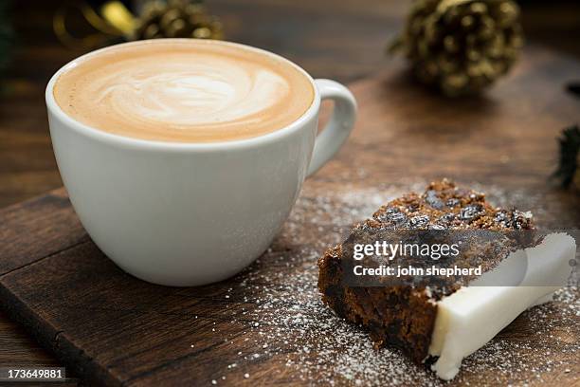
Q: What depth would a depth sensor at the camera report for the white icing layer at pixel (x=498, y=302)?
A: Around 40.7 cm.
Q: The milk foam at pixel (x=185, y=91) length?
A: About 9.5 cm.
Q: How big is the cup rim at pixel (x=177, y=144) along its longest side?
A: 9.2 cm end to end.
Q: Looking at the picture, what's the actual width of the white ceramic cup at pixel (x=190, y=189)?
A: Roughly 9.8 cm.
